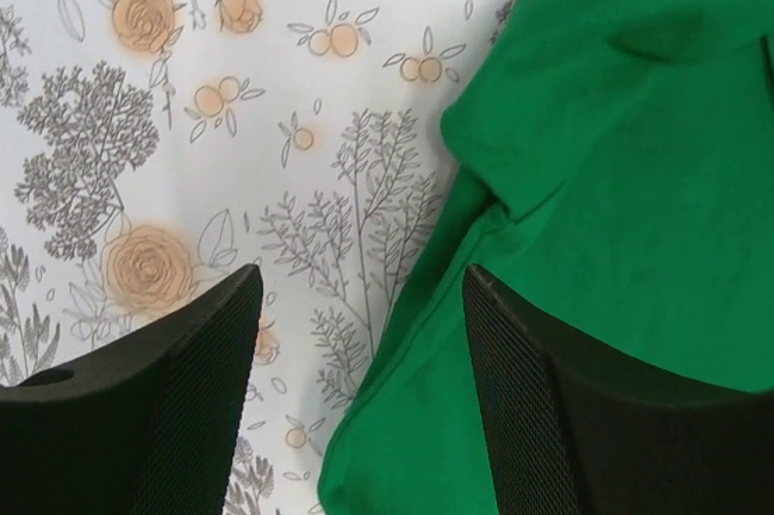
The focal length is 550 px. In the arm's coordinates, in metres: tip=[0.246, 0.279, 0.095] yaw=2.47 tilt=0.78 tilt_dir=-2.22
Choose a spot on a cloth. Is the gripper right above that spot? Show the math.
Cloth: at (627, 133)
Where the gripper would land: (368, 234)
Error right in the picture ≈ 0.103 m
Error up in the picture ≈ 0.041 m
Picture right, in the arm's axes = (cos(yaw), sin(yaw)) = (cos(2.47), sin(2.47)) = (-0.783, 0.622)
Picture up, in the arm's axes = (-sin(yaw), cos(yaw)) = (-0.622, -0.783)
Move = error right × picture right + error up × picture up = 0.103 × (-0.783, 0.622) + 0.041 × (-0.622, -0.783) = (-0.106, 0.032) m
New position = tip + move = (0.246, 0.279) + (-0.106, 0.032) = (0.140, 0.311) m
Distance to move = √((-0.106)² + 0.032²) = 0.111 m
Lined up (within 0.02 m)? 0.111 ≥ 0.02, so no
